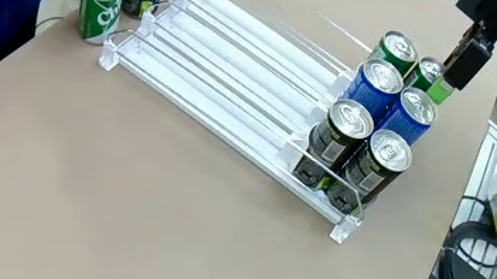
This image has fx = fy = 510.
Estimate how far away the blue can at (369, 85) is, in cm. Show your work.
Actual size ≈ 5.1 cm
Edges: (355, 76), (393, 101)
Size in pixels = √((393 - 355)² + (101 - 76)²) = 45 px
Depth = focal length × actual size / size in pixels = 510 × 5.1 / 45 = 57.8 cm
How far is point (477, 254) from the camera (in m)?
0.863
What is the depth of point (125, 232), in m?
0.535
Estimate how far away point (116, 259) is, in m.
0.520
